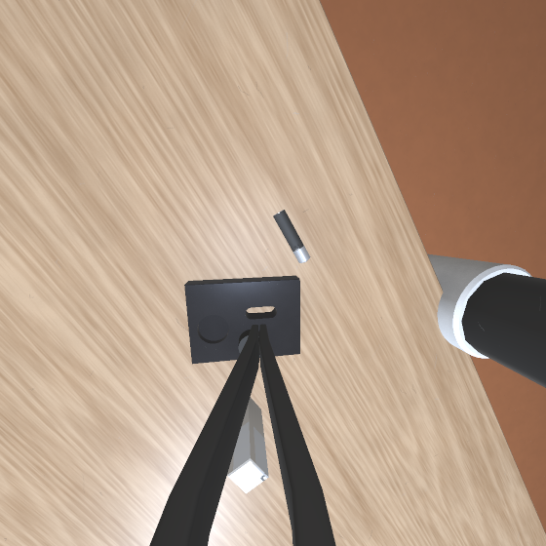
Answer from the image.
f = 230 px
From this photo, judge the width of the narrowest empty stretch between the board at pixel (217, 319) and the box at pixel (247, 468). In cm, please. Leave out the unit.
4

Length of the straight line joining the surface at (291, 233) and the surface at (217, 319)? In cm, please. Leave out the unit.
9

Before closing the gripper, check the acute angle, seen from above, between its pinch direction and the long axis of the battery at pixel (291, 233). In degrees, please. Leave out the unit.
62

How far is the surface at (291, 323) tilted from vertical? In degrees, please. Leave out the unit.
90

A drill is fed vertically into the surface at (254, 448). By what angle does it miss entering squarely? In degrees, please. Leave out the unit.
90

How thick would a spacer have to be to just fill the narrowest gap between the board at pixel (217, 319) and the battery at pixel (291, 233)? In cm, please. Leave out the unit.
1

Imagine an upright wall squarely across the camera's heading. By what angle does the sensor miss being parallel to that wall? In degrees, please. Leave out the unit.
77

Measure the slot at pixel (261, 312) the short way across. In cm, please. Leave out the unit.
1

